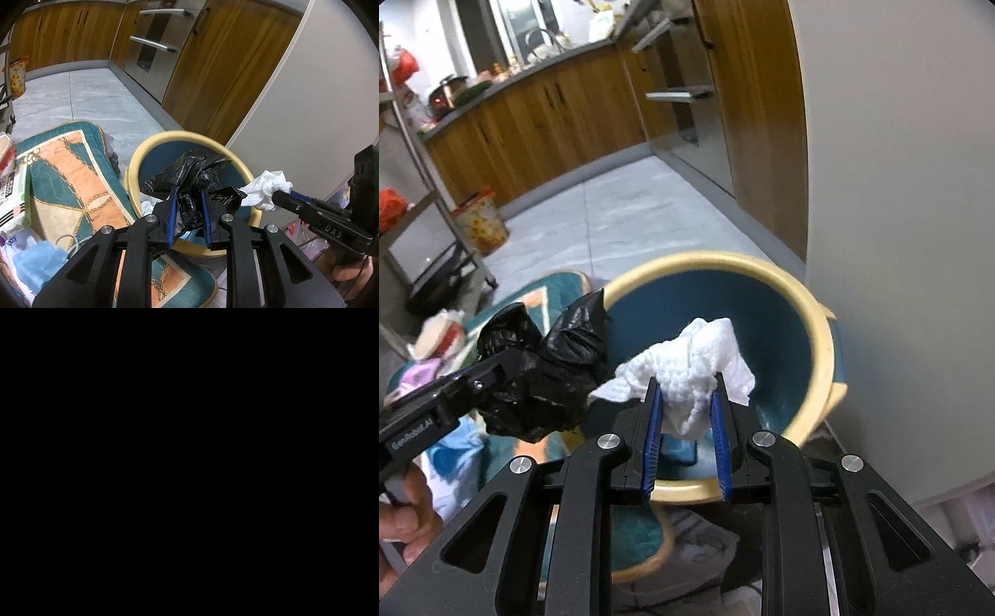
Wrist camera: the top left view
Distance, the bin at (152, 142) to the surface at (171, 135) in cm?
5.5 centimeters.
If you measured straight from the surface at (305, 180) to the surface at (197, 85) with a ruler, what would you get in cm?
49.6 centimeters.
Distance between the surface at (258, 74) and the surface at (126, 206) please
Report lengths in cm.
48.0 centimeters.
is the camera less than 28 centimeters away from the surface at (197, 85)
No.
Which of the two, the bin at (152, 142) or the surface at (258, 74), is further from the camera?
The surface at (258, 74).
Is the camera closer to the surface at (76, 165) than to the surface at (305, 180)?
Yes.
How far into the scene is the surface at (171, 135), counting from the camera in cm?
30.5 centimeters.
I want to know how far the surface at (172, 209) is from the surface at (76, 165). Report lengths in cm.
20.8 centimeters.
